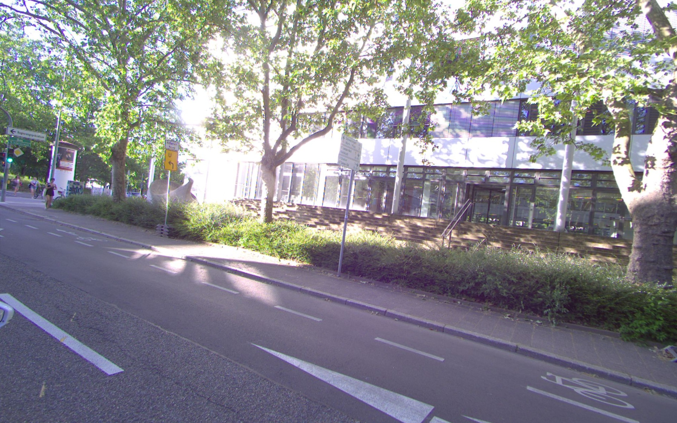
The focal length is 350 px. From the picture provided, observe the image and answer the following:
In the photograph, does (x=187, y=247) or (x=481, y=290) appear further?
(x=187, y=247)

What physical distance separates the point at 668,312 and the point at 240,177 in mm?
29586

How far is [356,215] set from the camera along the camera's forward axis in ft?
61.5

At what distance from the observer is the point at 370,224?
17423 mm

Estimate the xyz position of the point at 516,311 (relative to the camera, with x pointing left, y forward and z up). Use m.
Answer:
(-3.67, 7.23, -1.81)

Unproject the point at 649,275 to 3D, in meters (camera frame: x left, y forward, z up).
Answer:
(-5.89, 6.63, -1.00)

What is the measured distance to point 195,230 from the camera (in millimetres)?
12550

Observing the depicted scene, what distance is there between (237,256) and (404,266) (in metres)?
5.05

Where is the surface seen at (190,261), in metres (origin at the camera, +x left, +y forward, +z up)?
(4.12, 9.62, -1.07)

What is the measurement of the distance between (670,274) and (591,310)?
5.21ft

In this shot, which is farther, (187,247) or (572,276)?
(187,247)

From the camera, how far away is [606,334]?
6.36 m

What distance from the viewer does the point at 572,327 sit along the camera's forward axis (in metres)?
6.63

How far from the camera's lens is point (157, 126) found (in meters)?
21.9

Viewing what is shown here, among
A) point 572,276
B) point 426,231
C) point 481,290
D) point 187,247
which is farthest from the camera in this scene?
point 426,231

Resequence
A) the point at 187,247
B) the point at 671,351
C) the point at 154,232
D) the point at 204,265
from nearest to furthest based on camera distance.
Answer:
the point at 671,351
the point at 204,265
the point at 187,247
the point at 154,232

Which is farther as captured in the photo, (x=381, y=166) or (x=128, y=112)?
(x=381, y=166)

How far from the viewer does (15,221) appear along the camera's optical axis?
13300 mm

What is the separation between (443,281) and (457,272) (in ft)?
1.40

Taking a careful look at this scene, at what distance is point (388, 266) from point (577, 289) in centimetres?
395

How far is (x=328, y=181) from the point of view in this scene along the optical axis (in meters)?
26.2

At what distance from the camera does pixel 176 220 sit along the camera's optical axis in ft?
43.6

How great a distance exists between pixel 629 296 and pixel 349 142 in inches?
256
